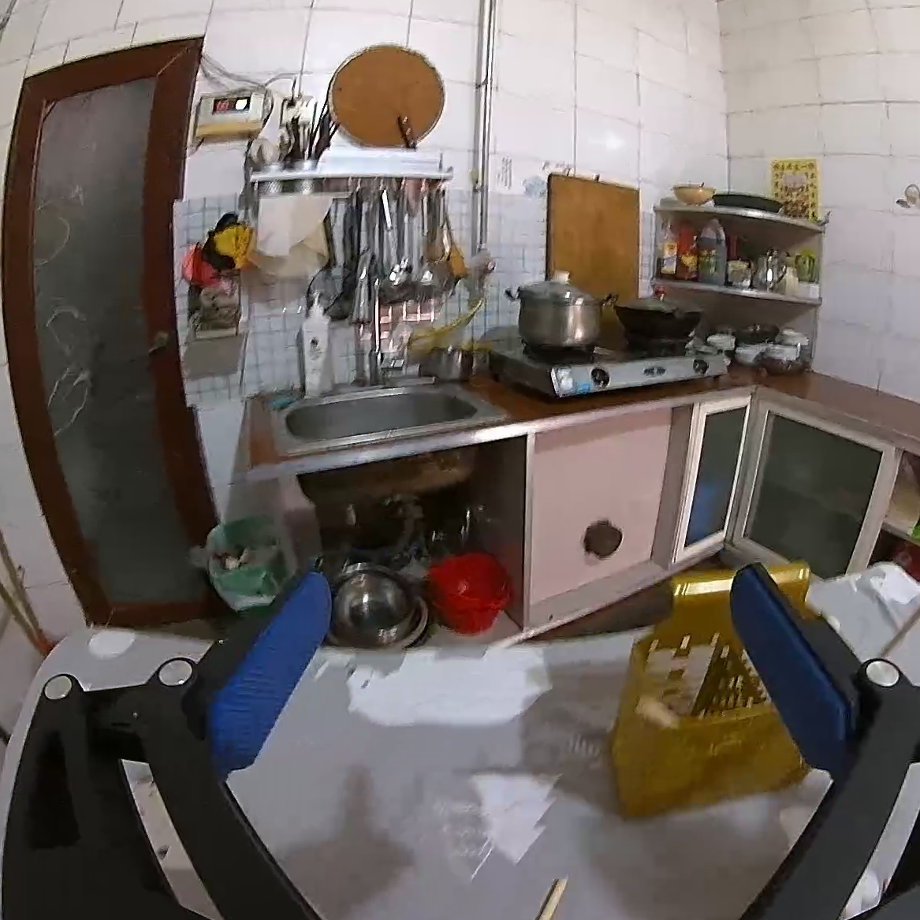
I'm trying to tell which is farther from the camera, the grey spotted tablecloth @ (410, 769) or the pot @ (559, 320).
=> The pot.
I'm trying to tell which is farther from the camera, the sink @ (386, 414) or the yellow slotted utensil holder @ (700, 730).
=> The sink.
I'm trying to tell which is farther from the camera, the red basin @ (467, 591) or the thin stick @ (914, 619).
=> The red basin.
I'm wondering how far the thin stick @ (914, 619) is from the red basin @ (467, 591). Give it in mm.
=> 1088 mm
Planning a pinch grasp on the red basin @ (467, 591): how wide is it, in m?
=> I'd estimate 0.230 m.
